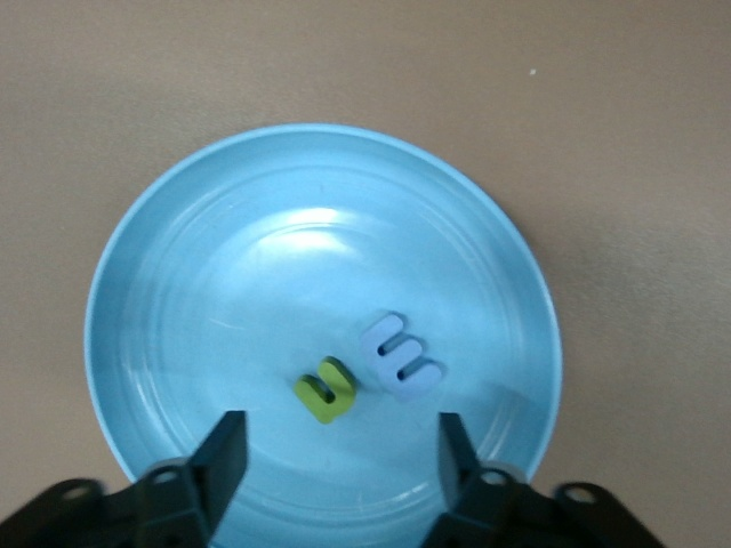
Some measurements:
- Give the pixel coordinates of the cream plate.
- I'd need a view that shows the cream plate, and this one doesn't.
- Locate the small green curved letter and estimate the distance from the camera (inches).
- <328, 391>, 8 inches
